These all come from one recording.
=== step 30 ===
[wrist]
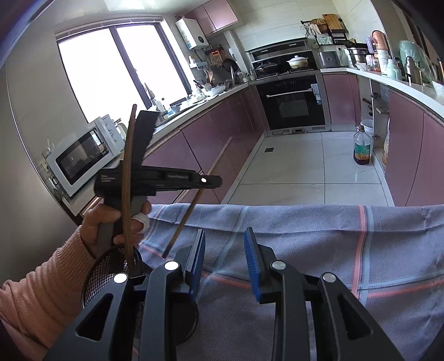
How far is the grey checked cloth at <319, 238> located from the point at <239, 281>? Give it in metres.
0.10
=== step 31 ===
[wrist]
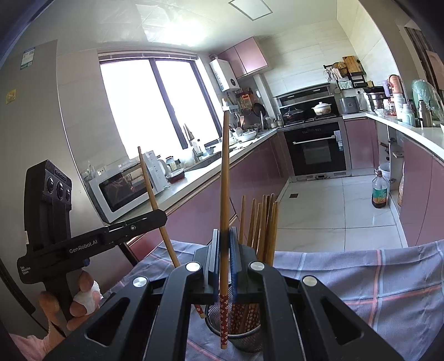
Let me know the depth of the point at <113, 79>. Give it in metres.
1.08
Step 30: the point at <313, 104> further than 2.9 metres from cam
no
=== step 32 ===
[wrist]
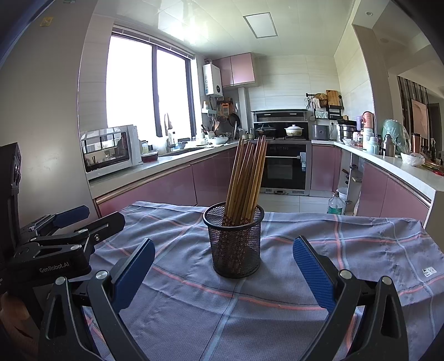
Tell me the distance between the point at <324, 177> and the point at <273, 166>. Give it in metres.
0.74
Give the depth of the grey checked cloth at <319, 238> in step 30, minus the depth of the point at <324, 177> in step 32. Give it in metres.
-1.89
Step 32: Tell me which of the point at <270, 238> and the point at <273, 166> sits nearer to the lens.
point at <270, 238>
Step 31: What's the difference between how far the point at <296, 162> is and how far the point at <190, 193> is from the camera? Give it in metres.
1.24
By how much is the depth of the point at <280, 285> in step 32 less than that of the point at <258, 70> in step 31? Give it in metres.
1.86
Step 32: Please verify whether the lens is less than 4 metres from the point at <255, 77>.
yes
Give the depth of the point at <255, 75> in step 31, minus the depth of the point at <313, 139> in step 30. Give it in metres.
0.47
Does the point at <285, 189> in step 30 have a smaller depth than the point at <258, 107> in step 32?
yes
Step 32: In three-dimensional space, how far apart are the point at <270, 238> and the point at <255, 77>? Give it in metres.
2.71
